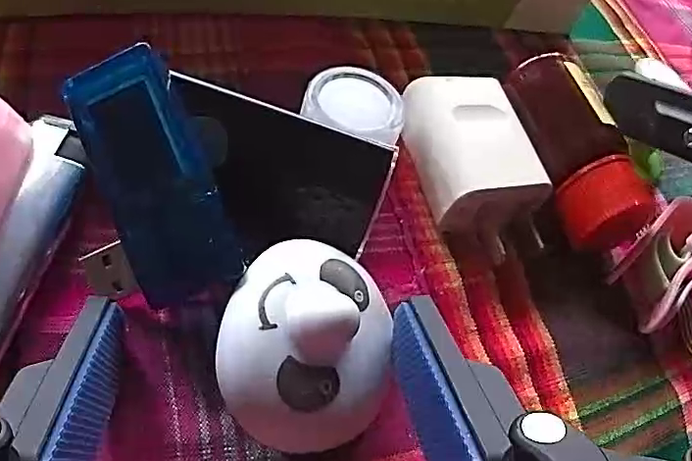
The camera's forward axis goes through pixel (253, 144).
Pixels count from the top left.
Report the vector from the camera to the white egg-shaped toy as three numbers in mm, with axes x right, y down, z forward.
9, 31, 105
